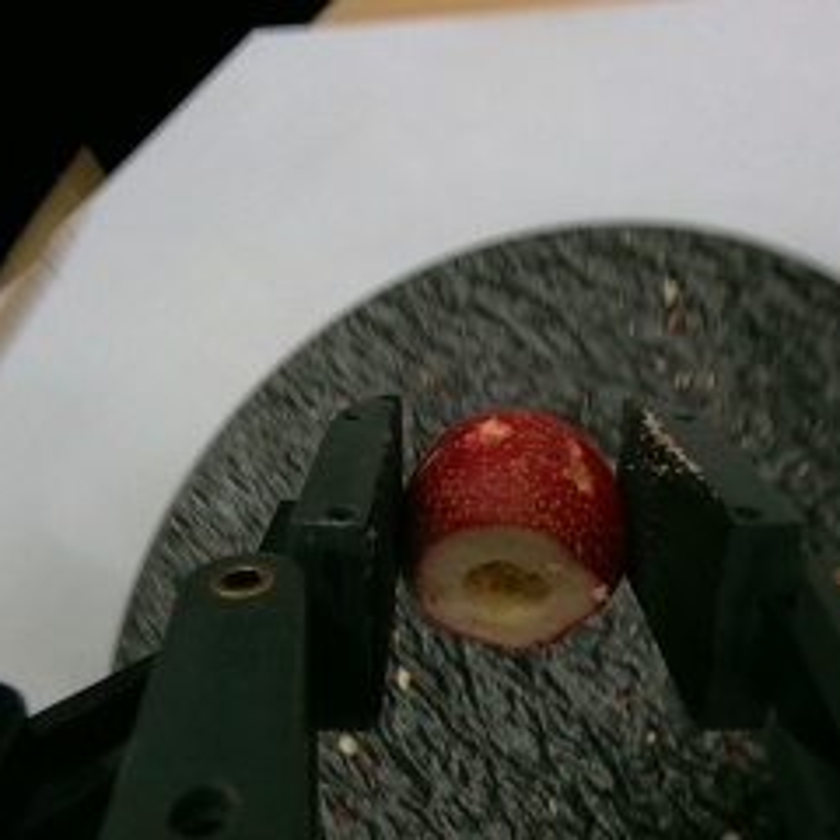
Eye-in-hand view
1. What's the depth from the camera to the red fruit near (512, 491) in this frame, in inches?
3.5 in
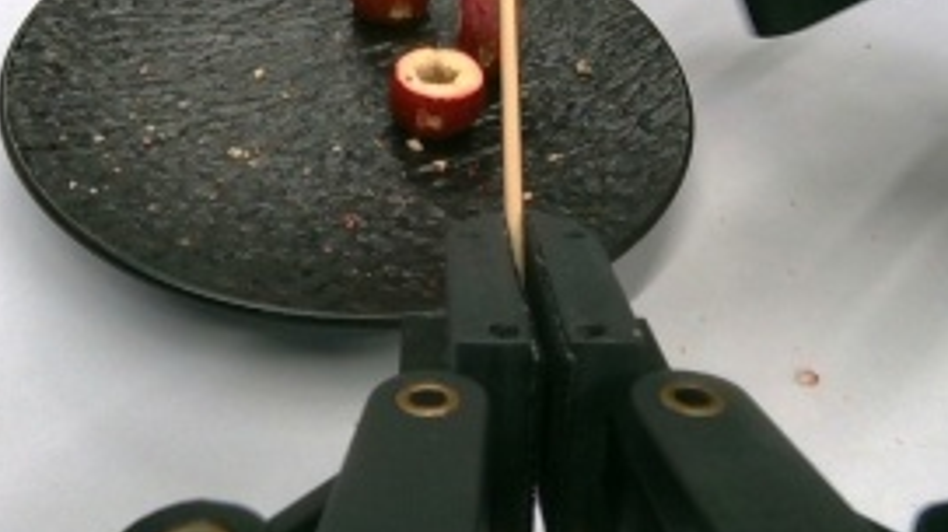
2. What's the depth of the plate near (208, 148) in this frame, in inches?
8.6 in
